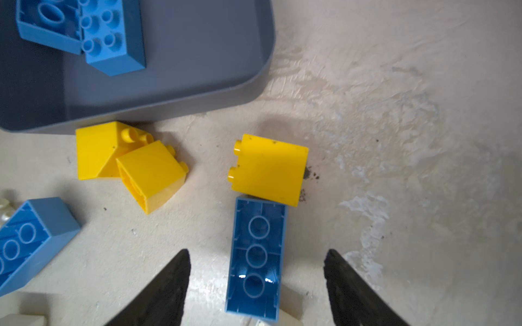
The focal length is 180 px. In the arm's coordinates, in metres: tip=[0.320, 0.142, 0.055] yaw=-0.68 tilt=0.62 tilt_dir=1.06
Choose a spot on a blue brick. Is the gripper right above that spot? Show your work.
Blue brick: pixel (260, 220)
Where the gripper would land: (260, 252)
Offset right in the image ~ 0.001 m
Offset up in the image ~ 0.018 m
Image right, in the arm's axes = (cos(yaw), sin(yaw)) = (cos(-0.68), sin(-0.68)) = (0.778, -0.629)
Image up, in the arm's axes = (-sin(yaw), cos(yaw)) = (0.629, 0.778)
Move = offset right * image right + offset up * image up = 0.001 * (0.778, -0.629) + 0.018 * (0.629, 0.778) = (0.012, 0.013) m
Goal = tip + move = (0.320, 0.142) + (0.012, 0.013) = (0.332, 0.155) m
Length of the move = sqrt(0.012**2 + 0.013**2) = 0.018 m
Lined up (within 0.02 m)? 0.018 < 0.02, so yes
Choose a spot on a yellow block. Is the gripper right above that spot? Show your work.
Yellow block: pixel (267, 174)
Where the gripper would land: (260, 252)
Offset right in the image ~ 0.007 m
Offset up in the image ~ 0.044 m
Image right, in the arm's axes = (cos(yaw), sin(yaw)) = (cos(-0.68), sin(-0.68)) = (0.778, -0.629)
Image up, in the arm's axes = (-sin(yaw), cos(yaw)) = (0.629, 0.778)
Move = offset right * image right + offset up * image up = 0.007 * (0.778, -0.629) + 0.044 * (0.629, 0.778) = (0.033, 0.030) m
Goal = tip + move = (0.320, 0.142) + (0.033, 0.030) = (0.353, 0.172) m
Length of the move = sqrt(0.033**2 + 0.030**2) = 0.045 m
Lined up (within 0.02 m)? 0.045 >= 0.02, so no
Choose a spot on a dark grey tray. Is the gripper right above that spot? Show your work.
Dark grey tray: pixel (209, 41)
Where the gripper would land: (260, 252)
Offset right in the image ~ -0.039 m
Offset up in the image ~ 0.145 m
Image right, in the arm's axes = (cos(yaw), sin(yaw)) = (cos(-0.68), sin(-0.68)) = (0.778, -0.629)
Image up, in the arm's axes = (-sin(yaw), cos(yaw)) = (0.629, 0.778)
Move = offset right * image right + offset up * image up = -0.039 * (0.778, -0.629) + 0.145 * (0.629, 0.778) = (0.061, 0.137) m
Goal = tip + move = (0.320, 0.142) + (0.061, 0.137) = (0.381, 0.279) m
Length of the move = sqrt(0.061**2 + 0.137**2) = 0.150 m
Lined up (within 0.02 m)? 0.150 >= 0.02, so no
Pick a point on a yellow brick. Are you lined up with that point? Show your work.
Yellow brick: pixel (104, 141)
Where the gripper would land: (260, 252)
Offset right in the image ~ -0.096 m
Offset up in the image ~ 0.065 m
Image right, in the arm's axes = (cos(yaw), sin(yaw)) = (cos(-0.68), sin(-0.68)) = (0.778, -0.629)
Image up, in the arm's axes = (-sin(yaw), cos(yaw)) = (0.629, 0.778)
Move = offset right * image right + offset up * image up = -0.096 * (0.778, -0.629) + 0.065 * (0.629, 0.778) = (-0.034, 0.111) m
Goal = tip + move = (0.320, 0.142) + (-0.034, 0.111) = (0.286, 0.253) m
Length of the move = sqrt((-0.034)**2 + 0.111**2) = 0.116 m
Lined up (within 0.02 m)? 0.116 >= 0.02, so no
